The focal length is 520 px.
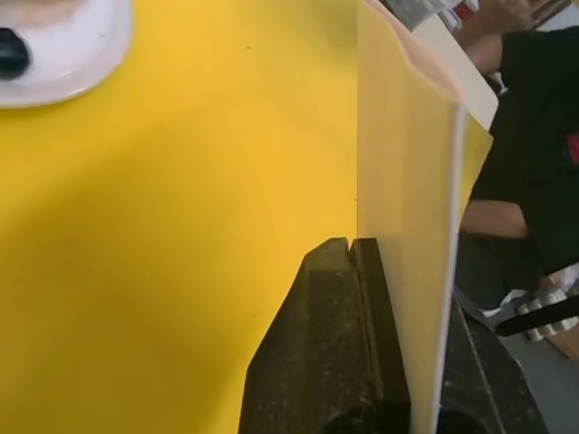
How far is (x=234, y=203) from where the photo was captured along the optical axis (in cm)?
19.7

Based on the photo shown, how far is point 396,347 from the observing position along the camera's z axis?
0.204ft

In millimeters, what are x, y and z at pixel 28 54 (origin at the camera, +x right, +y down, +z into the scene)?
(-63, -39, 129)

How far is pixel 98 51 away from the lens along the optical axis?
0.489 ft

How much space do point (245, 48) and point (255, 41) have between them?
0.041 ft

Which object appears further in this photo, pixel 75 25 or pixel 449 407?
pixel 75 25

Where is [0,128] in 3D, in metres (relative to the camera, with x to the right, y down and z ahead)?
(-0.078, -0.024, 0.144)

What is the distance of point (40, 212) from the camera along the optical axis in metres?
0.14

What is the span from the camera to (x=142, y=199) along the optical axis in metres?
0.17

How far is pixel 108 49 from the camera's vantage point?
0.494 ft

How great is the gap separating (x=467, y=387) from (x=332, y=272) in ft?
0.08

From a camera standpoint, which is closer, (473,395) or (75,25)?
(473,395)

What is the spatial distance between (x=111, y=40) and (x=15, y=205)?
5.4cm

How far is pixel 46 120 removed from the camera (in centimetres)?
15.5

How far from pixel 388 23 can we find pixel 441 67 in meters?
0.02

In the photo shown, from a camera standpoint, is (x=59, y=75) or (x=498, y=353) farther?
(x=59, y=75)

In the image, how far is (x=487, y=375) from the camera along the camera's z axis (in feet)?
0.20

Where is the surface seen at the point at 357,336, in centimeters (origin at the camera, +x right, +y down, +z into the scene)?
(0.8, 1.5, 6.4)

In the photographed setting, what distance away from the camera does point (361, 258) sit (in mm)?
75

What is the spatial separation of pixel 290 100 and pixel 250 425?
0.22 m

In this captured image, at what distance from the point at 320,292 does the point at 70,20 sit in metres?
0.12
